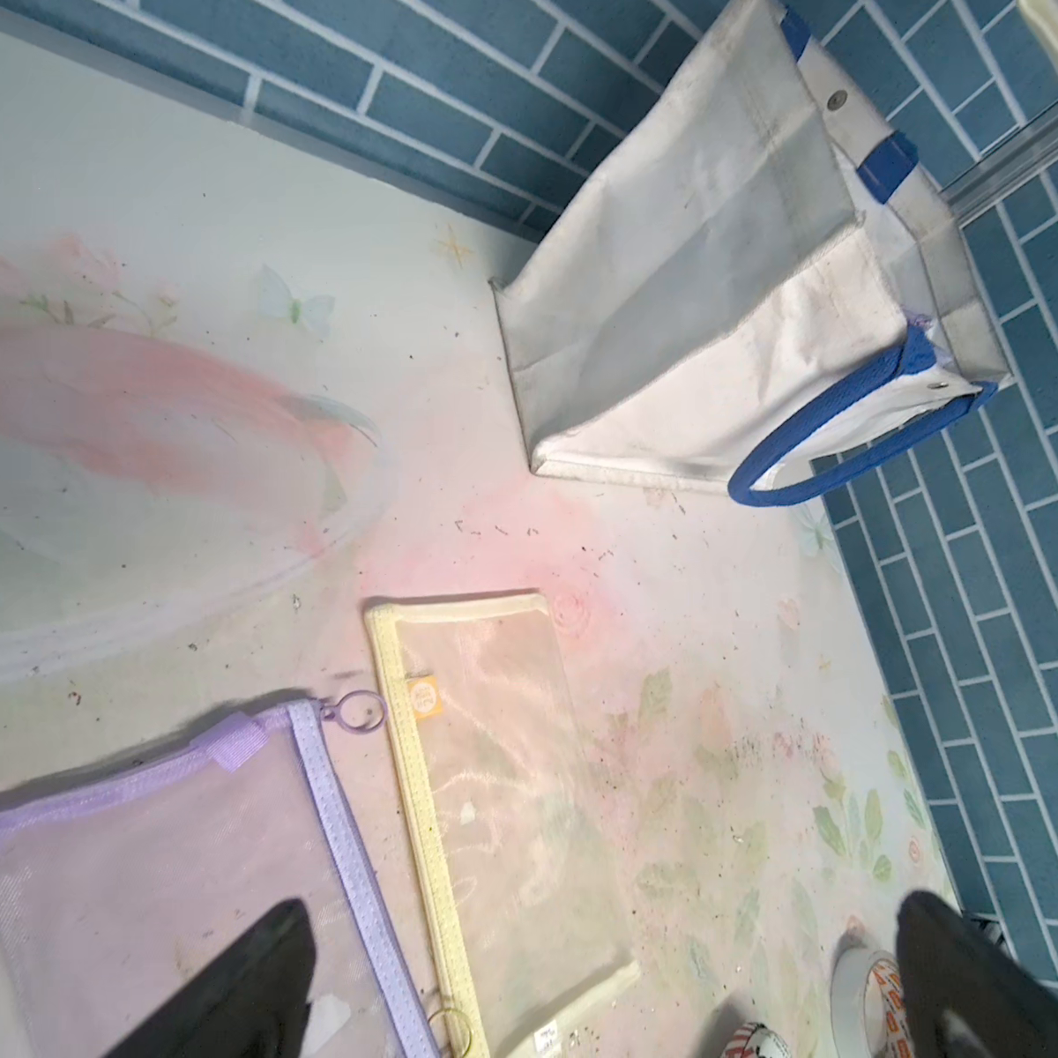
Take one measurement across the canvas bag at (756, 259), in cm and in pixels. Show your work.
Real span: about 36.4 cm
Endpoints: (515, 393), (921, 168)
Apparent span = sqrt((921 - 515)^2 + (393 - 168)^2) = 464 px
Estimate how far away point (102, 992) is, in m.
0.214
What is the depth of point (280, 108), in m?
0.377
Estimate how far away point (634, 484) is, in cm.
49.3
